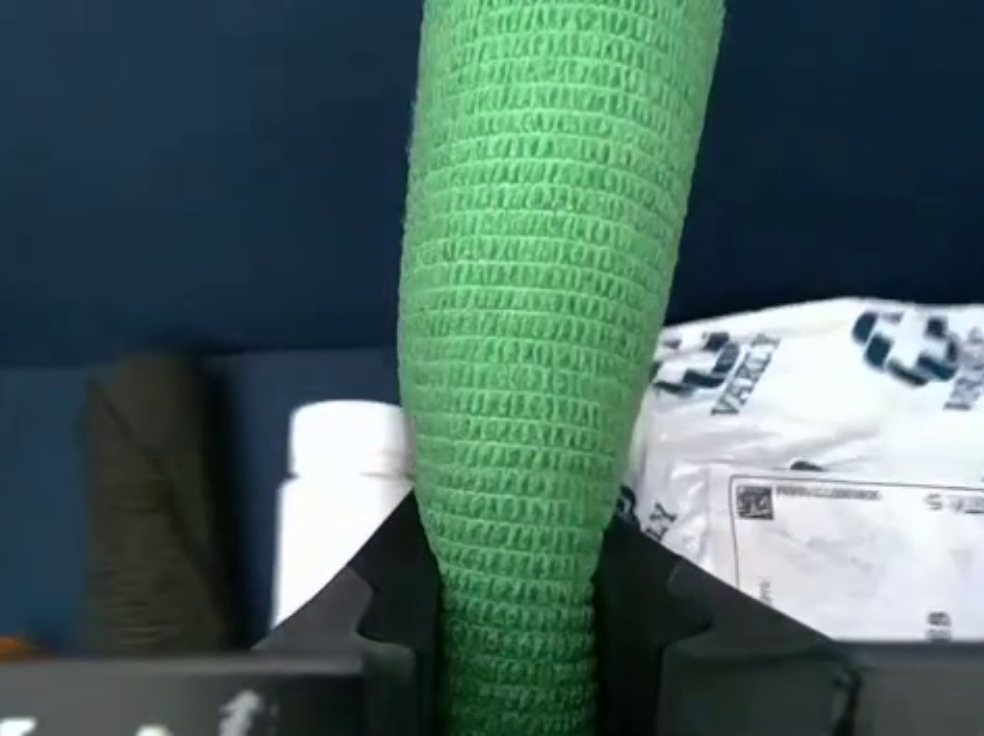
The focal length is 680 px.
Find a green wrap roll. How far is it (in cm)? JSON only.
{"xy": [552, 356], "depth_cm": 7.3}
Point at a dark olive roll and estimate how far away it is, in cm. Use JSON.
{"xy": [146, 518], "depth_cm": 18.3}
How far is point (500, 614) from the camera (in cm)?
7.4
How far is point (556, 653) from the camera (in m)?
0.075
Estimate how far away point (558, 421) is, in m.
0.074
